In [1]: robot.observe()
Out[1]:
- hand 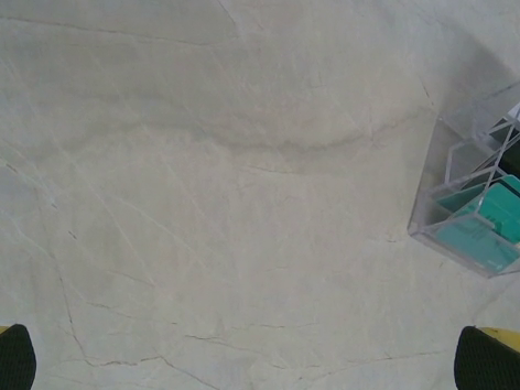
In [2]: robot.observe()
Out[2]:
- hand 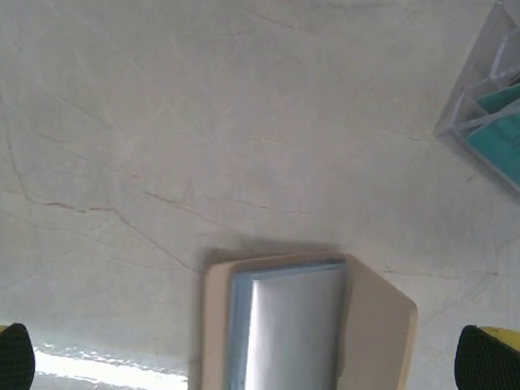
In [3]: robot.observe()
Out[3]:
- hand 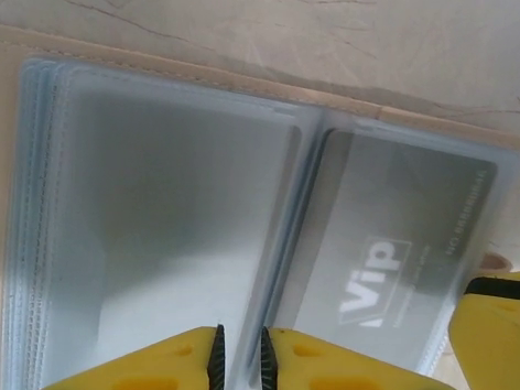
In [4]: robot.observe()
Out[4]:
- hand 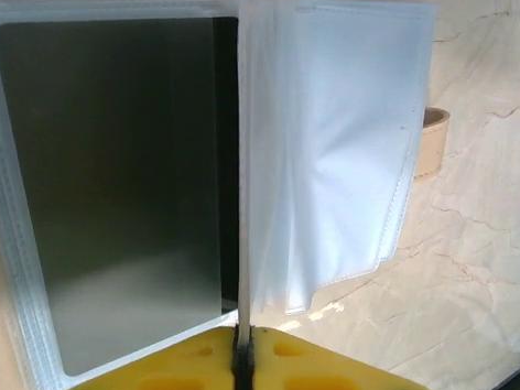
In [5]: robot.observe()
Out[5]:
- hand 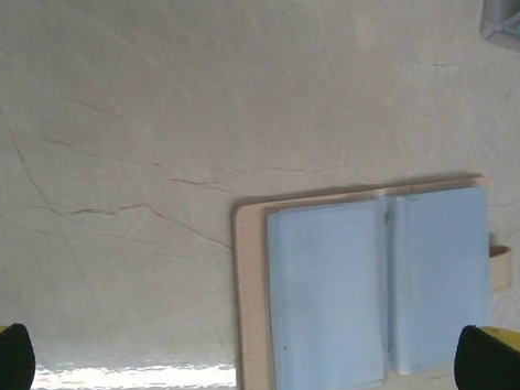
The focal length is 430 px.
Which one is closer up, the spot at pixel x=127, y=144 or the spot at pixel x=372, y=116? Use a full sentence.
Of the two, the spot at pixel x=127, y=144 and the spot at pixel x=372, y=116, the one nearest the camera is the spot at pixel x=127, y=144.
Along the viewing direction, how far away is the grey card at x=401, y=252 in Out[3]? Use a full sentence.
From the lens, the grey card at x=401, y=252 in Out[3] is about 13 centimeters away.
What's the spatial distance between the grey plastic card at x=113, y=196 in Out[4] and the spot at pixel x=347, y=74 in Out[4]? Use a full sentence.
Going straight from the grey plastic card at x=113, y=196 in Out[4] to the spot at pixel x=347, y=74 in Out[4] covers 8 centimeters.
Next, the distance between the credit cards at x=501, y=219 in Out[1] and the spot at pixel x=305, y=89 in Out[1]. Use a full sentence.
In the real scene, the credit cards at x=501, y=219 in Out[1] and the spot at pixel x=305, y=89 in Out[1] are separated by 17 centimeters, point to point.
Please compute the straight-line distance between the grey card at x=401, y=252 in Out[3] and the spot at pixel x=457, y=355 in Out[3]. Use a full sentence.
As the crow flies, the grey card at x=401, y=252 in Out[3] to the spot at pixel x=457, y=355 in Out[3] is 3 centimeters.
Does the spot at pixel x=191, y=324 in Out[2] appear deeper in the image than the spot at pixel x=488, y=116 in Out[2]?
No
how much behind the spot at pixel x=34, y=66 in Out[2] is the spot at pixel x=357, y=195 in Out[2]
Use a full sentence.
The distance from the camera to the spot at pixel x=357, y=195 in Out[2] exceeds that to the spot at pixel x=34, y=66 in Out[2] by 8 centimeters.
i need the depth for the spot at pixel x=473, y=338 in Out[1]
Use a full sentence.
Relative to the camera, the spot at pixel x=473, y=338 in Out[1] sits at a depth of 9 centimeters.
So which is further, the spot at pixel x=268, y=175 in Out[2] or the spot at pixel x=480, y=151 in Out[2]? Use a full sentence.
Looking at the spot at pixel x=268, y=175 in Out[2] and the spot at pixel x=480, y=151 in Out[2], the one further back is the spot at pixel x=480, y=151 in Out[2].
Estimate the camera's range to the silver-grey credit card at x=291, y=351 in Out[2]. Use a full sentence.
The distance from the camera to the silver-grey credit card at x=291, y=351 in Out[2] is 23 centimeters.
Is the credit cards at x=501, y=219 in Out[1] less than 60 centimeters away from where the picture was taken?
Yes
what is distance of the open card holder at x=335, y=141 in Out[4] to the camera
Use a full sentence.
The open card holder at x=335, y=141 in Out[4] appears at a camera distance of 14 centimeters.
